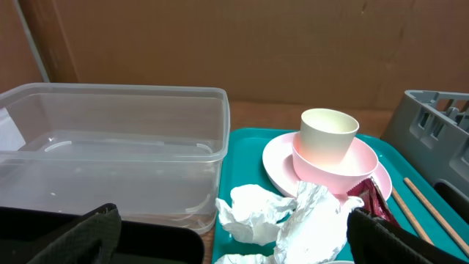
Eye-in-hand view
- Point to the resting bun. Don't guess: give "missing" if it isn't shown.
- missing
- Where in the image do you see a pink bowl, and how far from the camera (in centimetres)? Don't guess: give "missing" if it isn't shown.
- (355, 163), 35.2 centimeters
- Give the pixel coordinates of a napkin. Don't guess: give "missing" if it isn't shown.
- (293, 221)
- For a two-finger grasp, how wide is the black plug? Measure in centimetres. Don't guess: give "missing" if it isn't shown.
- missing
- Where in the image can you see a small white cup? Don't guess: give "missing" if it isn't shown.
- (329, 136)
